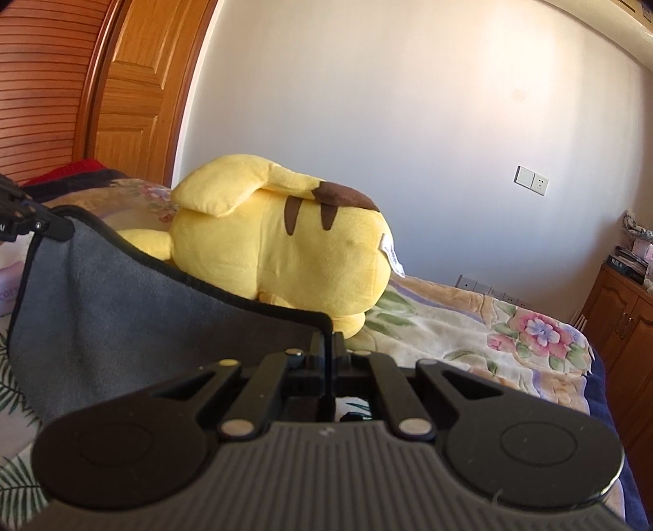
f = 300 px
(1) Depth estimate for the spot at pixel column 314, row 478, please.
Solution: approximately 4.3cm
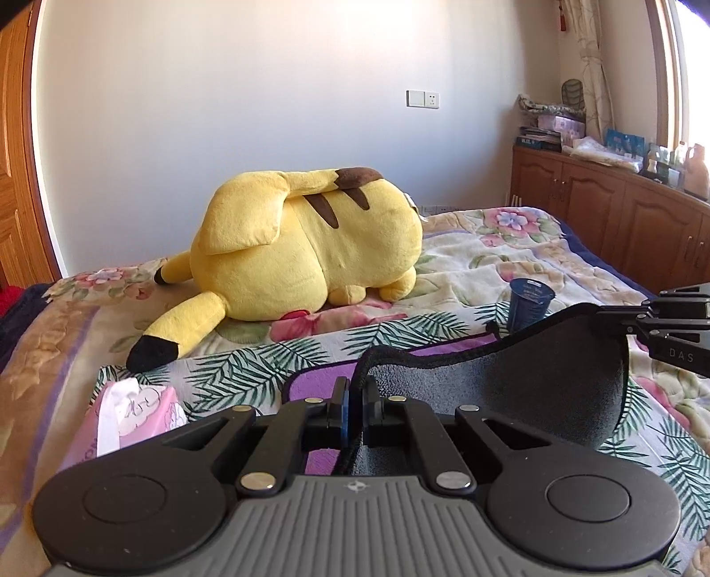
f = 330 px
(2) Depth estimate for the spot at pixel column 606, row 341, please.
Solution: approximately 20.8cm
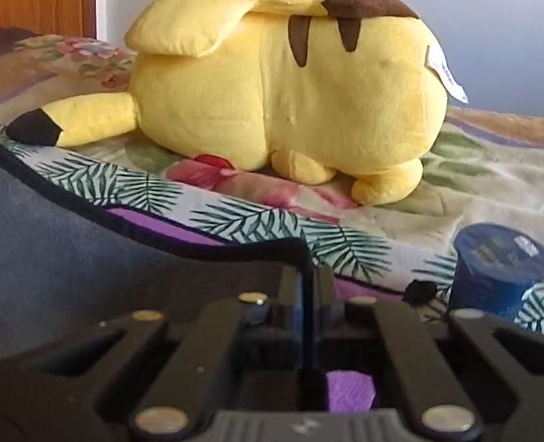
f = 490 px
(3) Depth estimate for the spot at pixel column 504, row 106, please.
Solution: approximately 134.3cm
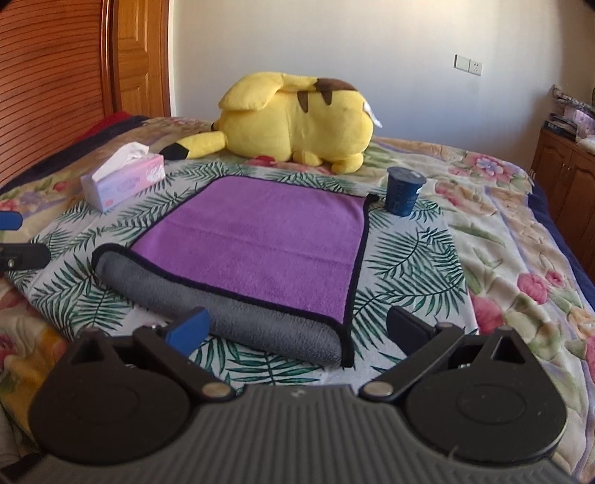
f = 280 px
(4) Depth estimate for the spot at pixel column 399, row 275, please.
Solution: approximately 31.6cm
